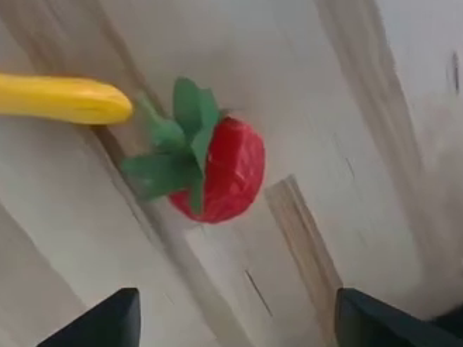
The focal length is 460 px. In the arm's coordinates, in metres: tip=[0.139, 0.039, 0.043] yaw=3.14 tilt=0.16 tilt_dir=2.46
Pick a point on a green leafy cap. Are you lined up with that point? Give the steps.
Green leafy cap: at (166, 172)
Where the gripper would land: (216, 211)
Error right in the image ≈ -0.017 m
Error up in the image ≈ 0.024 m
Image right, in the arm's axes = (cos(yaw), sin(yaw)) = (cos(3.14), sin(3.14)) = (-1.000, 0.002)
Image up, in the arm's axes = (-sin(yaw), cos(yaw)) = (-0.002, -1.000)
Move = error right × image right + error up × image up = -0.017 × (-1.000, 0.002) + 0.024 × (-0.002, -1.000) = (0.017, -0.024) m
Goal = tip + move = (0.139, 0.039) + (0.017, -0.024) = (0.156, 0.015) m
Length of the move = √(0.017² + (-0.024)²) = 0.029 m
Lined up (within 0.02 m)? 0.029 ≥ 0.02, so no
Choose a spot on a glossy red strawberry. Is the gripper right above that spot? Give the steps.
Glossy red strawberry: at (203, 168)
Where the gripper would land: (216, 211)
Error right in the image ≈ -0.008 m
Error up in the image ≈ 0.026 m
Image right, in the arm's axes = (cos(yaw), sin(yaw)) = (cos(3.14), sin(3.14)) = (-1.000, 0.002)
Image up, in the arm's axes = (-sin(yaw), cos(yaw)) = (-0.002, -1.000)
Move = error right × image right + error up × image up = -0.008 × (-1.000, 0.002) + 0.026 × (-0.002, -1.000) = (0.008, -0.026) m
Goal = tip + move = (0.139, 0.039) + (0.008, -0.026) = (0.147, 0.013) m
Length of the move = √(0.008² + (-0.026)²) = 0.027 m
Lined up (within 0.02 m)? 0.027 ≥ 0.02, so no
